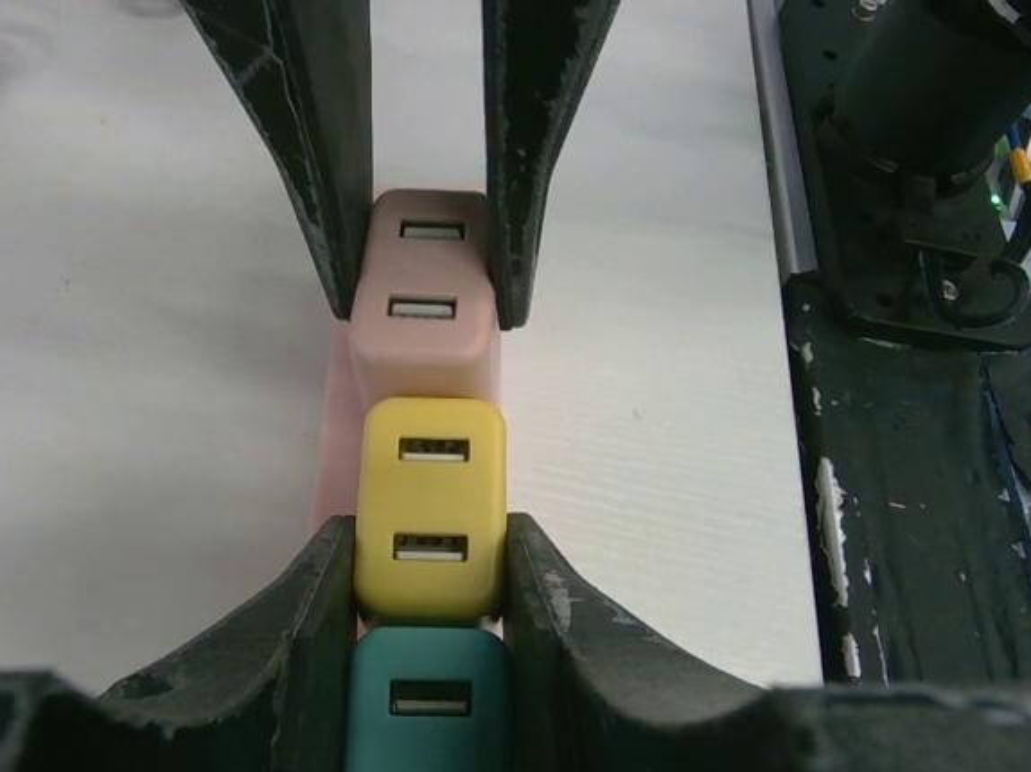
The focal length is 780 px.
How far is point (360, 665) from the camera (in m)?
0.12
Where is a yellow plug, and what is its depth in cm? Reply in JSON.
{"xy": [431, 483], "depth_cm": 13.2}
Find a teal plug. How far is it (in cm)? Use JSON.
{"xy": [430, 756], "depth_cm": 11.1}
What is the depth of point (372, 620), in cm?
12.6
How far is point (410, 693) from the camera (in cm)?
11.6
